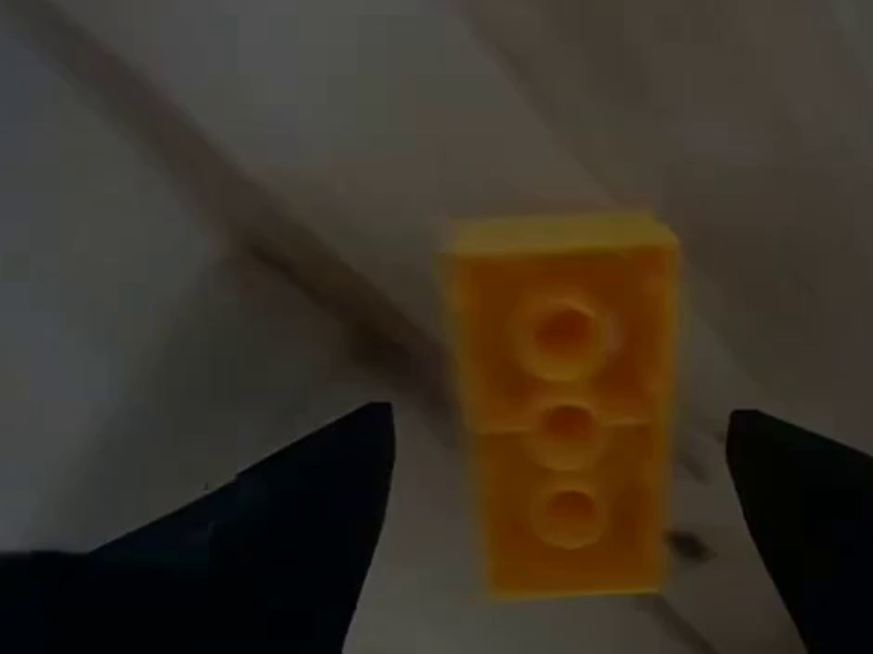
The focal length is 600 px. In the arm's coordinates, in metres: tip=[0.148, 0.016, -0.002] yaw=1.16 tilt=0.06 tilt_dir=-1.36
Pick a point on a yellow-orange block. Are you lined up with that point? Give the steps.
Yellow-orange block: at (561, 281)
Where the gripper would land: (569, 426)
Gap right in the image ≈ -0.002 m
Gap up in the image ≈ 0.031 m
Image right, in the arm's axes = (cos(yaw), sin(yaw)) = (cos(1.16), sin(1.16)) = (0.399, 0.917)
Image up, in the arm's axes = (-sin(yaw), cos(yaw)) = (-0.917, 0.399)
Move = gap right × image right + gap up × image up = -0.002 × (0.399, 0.917) + 0.031 × (-0.917, 0.399) = (-0.029, 0.011) m
New position = tip + move = (0.148, 0.016) + (-0.029, 0.011) = (0.119, 0.027) m
Distance to move = √((-0.029)² + 0.011²) = 0.031 m
Lined up (within 0.02 m)? 0.031 ≥ 0.02, so no
